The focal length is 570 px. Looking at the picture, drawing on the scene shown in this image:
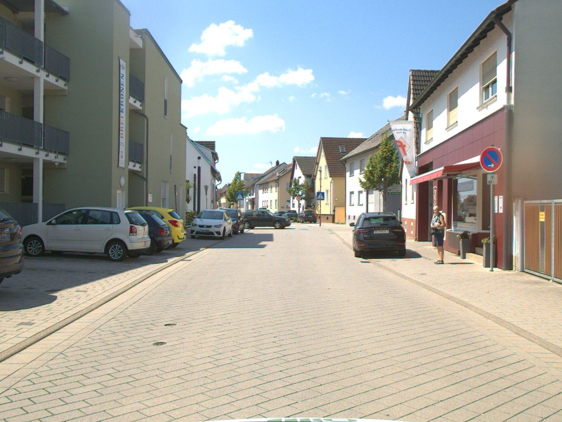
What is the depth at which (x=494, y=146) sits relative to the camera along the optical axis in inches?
554

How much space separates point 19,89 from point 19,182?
3.90 m

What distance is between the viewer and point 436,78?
2166 cm

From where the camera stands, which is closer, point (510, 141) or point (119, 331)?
point (119, 331)

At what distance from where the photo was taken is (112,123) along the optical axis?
24.8 m

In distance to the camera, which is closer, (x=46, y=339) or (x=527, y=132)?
(x=46, y=339)

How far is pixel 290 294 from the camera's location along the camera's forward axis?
32.7 feet

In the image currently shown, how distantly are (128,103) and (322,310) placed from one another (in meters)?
21.1

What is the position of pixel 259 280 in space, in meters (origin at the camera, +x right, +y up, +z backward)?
(-0.47, -1.41, -12.11)

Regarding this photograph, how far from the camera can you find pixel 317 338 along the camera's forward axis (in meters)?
6.65

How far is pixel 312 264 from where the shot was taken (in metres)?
15.9

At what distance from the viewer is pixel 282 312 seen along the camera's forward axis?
8.21 m

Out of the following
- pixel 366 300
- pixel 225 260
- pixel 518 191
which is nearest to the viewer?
pixel 366 300

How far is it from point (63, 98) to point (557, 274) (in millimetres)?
20954

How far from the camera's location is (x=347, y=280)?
12428mm

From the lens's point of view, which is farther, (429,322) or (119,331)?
(429,322)

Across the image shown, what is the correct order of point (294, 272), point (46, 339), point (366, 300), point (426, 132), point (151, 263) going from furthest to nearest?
point (426, 132)
point (151, 263)
point (294, 272)
point (366, 300)
point (46, 339)

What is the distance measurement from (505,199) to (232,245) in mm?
12714

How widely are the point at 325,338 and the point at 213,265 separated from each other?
31.8 feet

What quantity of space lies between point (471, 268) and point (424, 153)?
1240 cm

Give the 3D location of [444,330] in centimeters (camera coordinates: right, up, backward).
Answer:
(212, -147, -733)

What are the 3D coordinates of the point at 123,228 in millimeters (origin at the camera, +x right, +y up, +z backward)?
(-4480, -486, -16176)

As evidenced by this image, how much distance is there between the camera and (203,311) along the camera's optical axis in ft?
27.5
